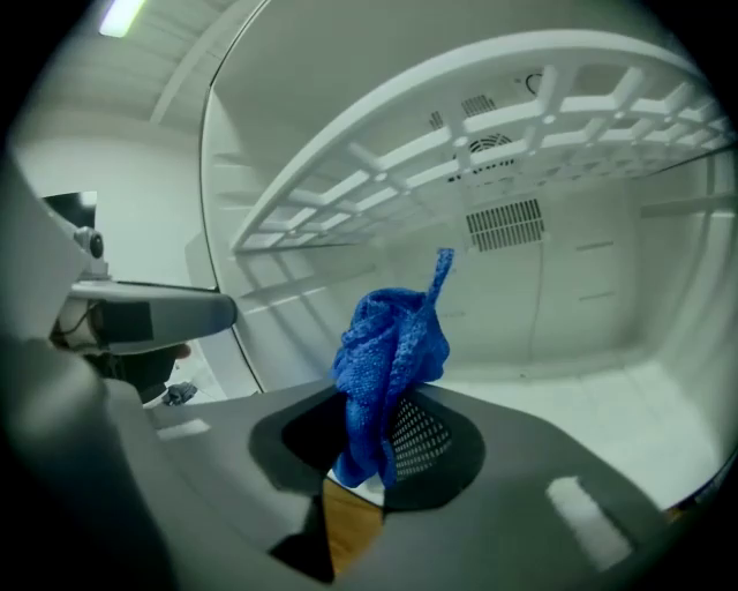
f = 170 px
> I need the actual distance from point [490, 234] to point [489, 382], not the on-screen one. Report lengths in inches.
7.0
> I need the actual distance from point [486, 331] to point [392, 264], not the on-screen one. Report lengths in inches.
6.4
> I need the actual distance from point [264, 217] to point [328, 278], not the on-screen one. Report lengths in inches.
4.1
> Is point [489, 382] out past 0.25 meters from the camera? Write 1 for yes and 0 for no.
0
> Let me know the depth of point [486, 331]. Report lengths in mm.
210
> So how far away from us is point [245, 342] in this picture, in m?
0.104
